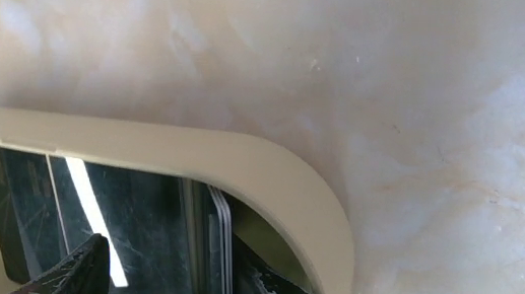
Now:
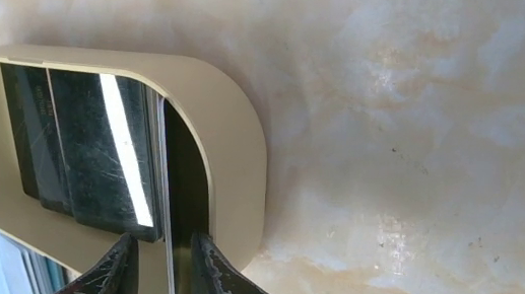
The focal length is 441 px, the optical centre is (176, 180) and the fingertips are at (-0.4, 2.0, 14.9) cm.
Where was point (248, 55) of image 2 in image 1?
[339, 139]
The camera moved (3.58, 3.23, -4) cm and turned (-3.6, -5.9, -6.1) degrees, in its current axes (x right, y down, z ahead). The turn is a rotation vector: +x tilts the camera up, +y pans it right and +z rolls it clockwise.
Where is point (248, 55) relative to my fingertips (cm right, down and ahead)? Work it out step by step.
Same point in image 1: (339, 139)
Lens distortion: small
With the camera's turn undone = (339, 139) rotated by (3.6, 5.9, 6.1) degrees = (399, 129)
Shift in x = 399 - 248 = 151 px
Pixels from centre = 399 - 176 = 223 px
Depth = (focal length × move right - pixels from centre × move ahead) / shift = (441 × 3.58 - 223 × (-4)) / 151 = (1578.78 - (-892)) / 151 = 2470.78 / 151 = 16.4 cm
Right of the camera = (x - centre x) × depth / focal length = (248 - 176) × 16.4 / 441 = 2.7 cm
Down from the camera = (y - centre y) × depth / focal length = (55 - 180) × 16.4 / 441 = -4.6 cm
From the fingertips = (right, down, depth) - fingertips = (2.7, -4.6, 16.4) - (-0.4, 2.0, 14.9) = (3.1, -6.6, 1.5) cm
Between the fingers? no
